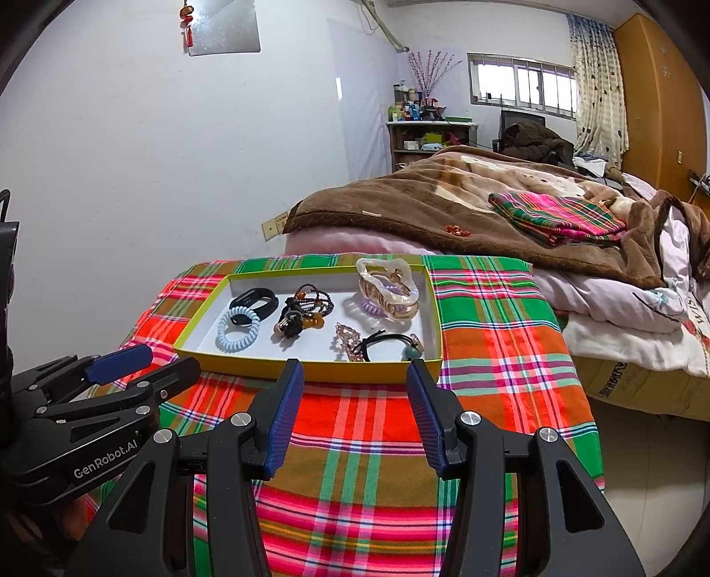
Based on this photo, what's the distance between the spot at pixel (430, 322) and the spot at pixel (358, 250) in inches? 10.9 inches
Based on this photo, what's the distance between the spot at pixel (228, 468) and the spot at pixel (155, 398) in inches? 3.3 inches
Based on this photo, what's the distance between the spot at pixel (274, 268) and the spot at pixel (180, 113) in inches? 33.4 inches
